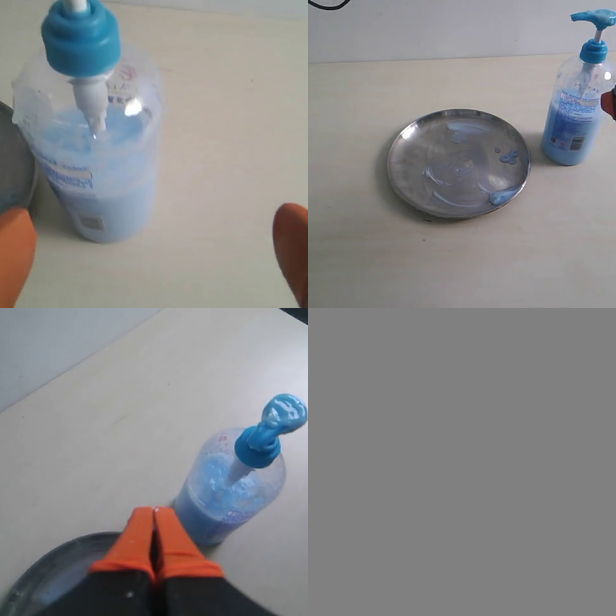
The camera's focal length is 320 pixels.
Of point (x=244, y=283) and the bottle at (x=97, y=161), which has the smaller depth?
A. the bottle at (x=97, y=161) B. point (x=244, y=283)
B

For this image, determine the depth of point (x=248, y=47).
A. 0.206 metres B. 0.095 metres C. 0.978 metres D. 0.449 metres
D

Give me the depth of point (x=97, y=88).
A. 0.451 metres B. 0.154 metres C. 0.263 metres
B

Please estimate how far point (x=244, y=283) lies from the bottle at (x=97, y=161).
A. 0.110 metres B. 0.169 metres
A

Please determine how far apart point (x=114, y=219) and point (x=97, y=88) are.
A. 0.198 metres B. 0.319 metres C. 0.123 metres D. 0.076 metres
C

